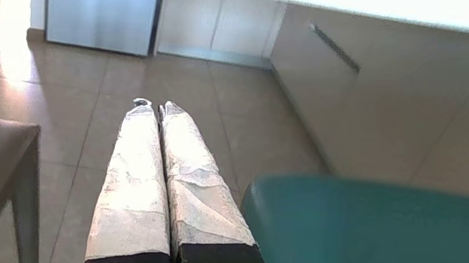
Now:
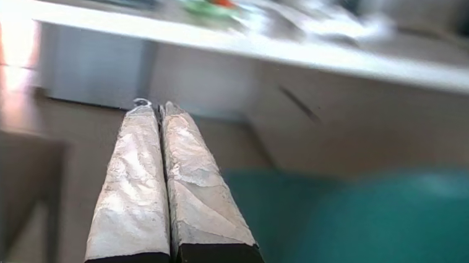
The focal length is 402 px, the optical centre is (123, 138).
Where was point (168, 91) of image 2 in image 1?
[181, 30]
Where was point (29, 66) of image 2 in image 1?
[25, 4]
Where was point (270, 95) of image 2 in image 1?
[300, 38]
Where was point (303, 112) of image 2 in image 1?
[343, 62]
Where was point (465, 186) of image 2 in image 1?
out of view
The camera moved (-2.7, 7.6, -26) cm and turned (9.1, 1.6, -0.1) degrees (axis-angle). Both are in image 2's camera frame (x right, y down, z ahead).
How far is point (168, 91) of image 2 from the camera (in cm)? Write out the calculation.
Match in image 1: (181, 30)
Lens distortion: small
Corrected for the turn = (181, 30) rotated by (-9.1, -1.6, 0.1) degrees = (168, 97)
Parallax in y = 97 - 91 = 6 px, too small to triangulate
Depth by eye ~ 272.9 cm
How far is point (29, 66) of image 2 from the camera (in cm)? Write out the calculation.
Match in image 1: (25, 4)
Lens distortion: small
Corrected for the turn = (25, 4) rotated by (-9.1, -1.6, 0.1) degrees = (17, 71)
Parallax in x = 17 - 29 = -12 px
Pixels from centre = 17 - 123 = -106 px
Depth = (focal length * move right - pixels from centre * move ahead) / parallax = (402 * (-2.7) - (-106) * (-26)) / (-12) = (-1085.4 - 2756) / (-12) = -3841.4 / (-12) = 320.1 cm
